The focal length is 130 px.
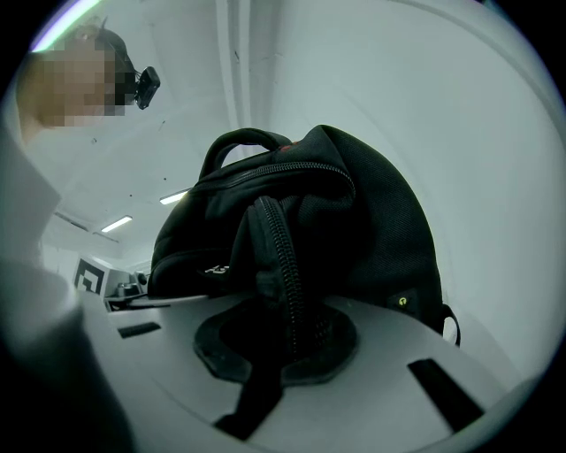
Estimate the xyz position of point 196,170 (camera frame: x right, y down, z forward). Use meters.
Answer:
(-1.787, -1.125, 2.366)

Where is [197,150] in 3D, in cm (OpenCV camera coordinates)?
(-154.4, -133.3, 198.6)

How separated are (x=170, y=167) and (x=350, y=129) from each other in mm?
2968

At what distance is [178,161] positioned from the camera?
1977 mm

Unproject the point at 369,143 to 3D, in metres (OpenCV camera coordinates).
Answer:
(0.366, -0.346, 0.461)

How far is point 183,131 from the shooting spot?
5.043 ft

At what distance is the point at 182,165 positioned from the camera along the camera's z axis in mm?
2111

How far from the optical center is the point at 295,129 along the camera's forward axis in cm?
98.2

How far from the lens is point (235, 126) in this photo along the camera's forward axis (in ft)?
4.543

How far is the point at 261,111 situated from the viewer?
1.576 meters

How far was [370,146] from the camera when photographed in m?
0.459

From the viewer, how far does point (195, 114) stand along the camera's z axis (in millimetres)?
1389

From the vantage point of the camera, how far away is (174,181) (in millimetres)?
2337
